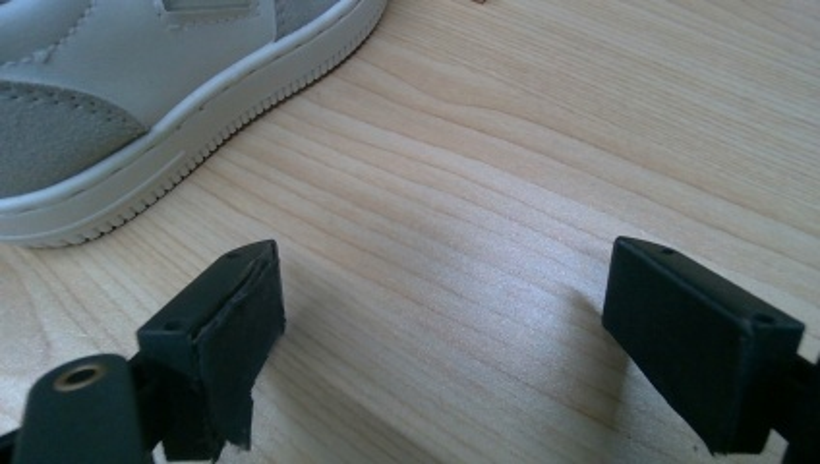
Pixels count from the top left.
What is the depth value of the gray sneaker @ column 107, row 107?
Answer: Approximately 9.3 cm.
